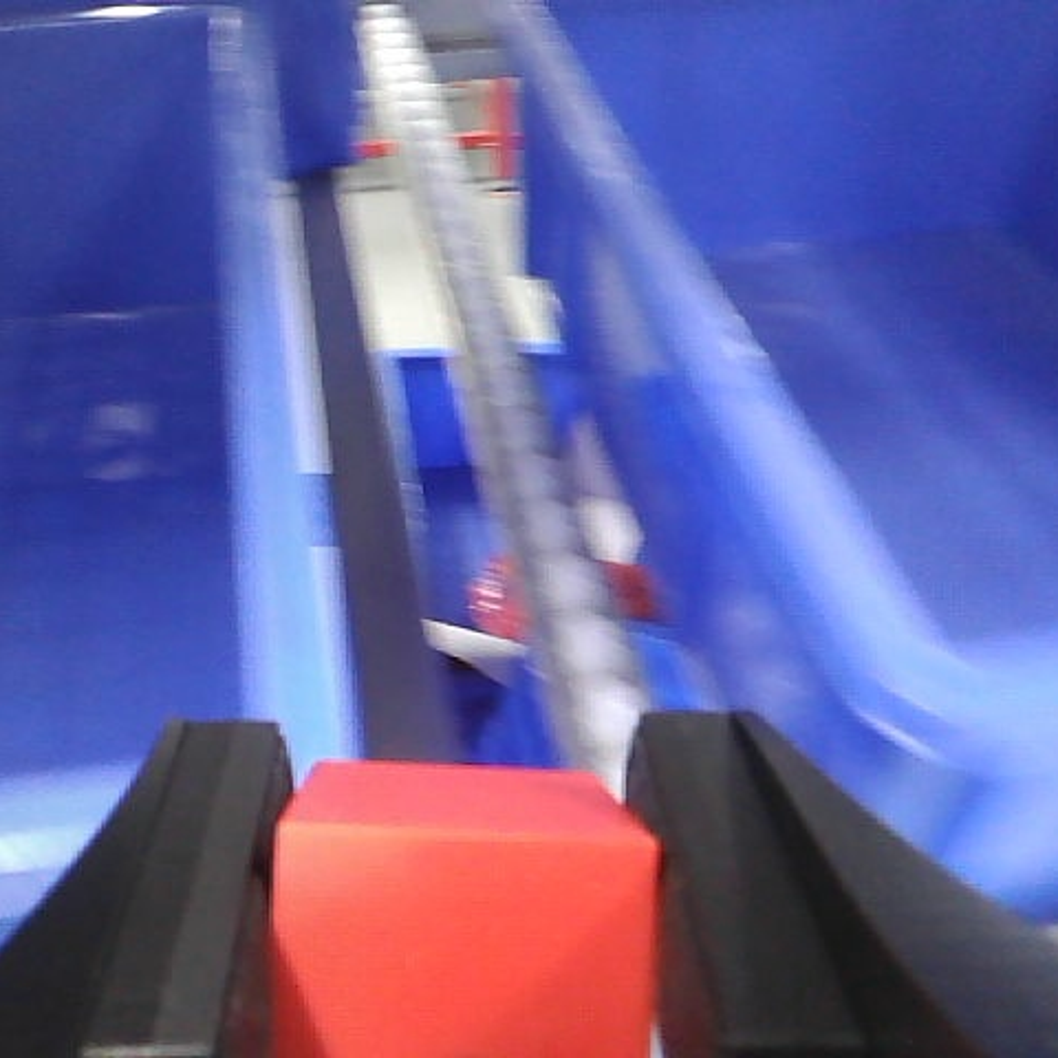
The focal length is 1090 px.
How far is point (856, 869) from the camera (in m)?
0.079
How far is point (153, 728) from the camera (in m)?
0.443
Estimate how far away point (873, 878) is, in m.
0.078
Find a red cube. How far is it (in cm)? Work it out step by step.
Pixel: (466, 909)
Edge pixels: (274, 910), (653, 910)
Span in pixels = 653 − 274 = 379 px
True span ≈ 3.2 cm
Depth = focal length × true span / span in pixels = 1090 × 3.2 / 379 = 9.2 cm
